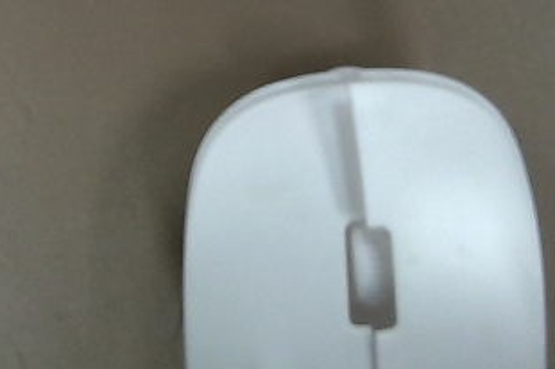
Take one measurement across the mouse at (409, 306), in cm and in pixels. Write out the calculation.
Actual size ≈ 5.7 cm
Edges: (185, 306), (543, 306)
Apparent size = 543 - 185 = 358 px
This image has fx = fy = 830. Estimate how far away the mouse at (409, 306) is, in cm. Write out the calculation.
Depth = focal length · actual size / apparent size = 830 · 5.7 / 358 = 13.2 cm
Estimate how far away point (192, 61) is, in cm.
14.0
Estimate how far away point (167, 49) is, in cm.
13.9
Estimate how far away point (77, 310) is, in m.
0.150
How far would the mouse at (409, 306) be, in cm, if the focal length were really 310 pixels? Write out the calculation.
Depth = focal length · actual size / apparent size = 310 · 5.7 / 358 = 4.9 cm
